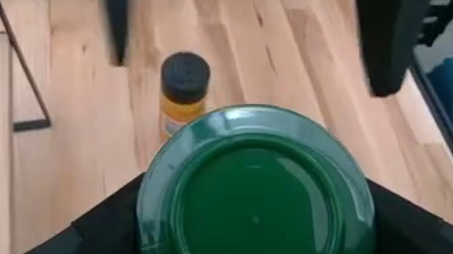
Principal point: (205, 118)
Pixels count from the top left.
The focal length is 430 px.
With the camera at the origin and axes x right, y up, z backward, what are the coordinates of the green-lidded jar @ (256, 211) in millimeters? (9, -17, -77)
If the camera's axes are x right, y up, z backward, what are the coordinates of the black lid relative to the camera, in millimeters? (-17, 40, -377)
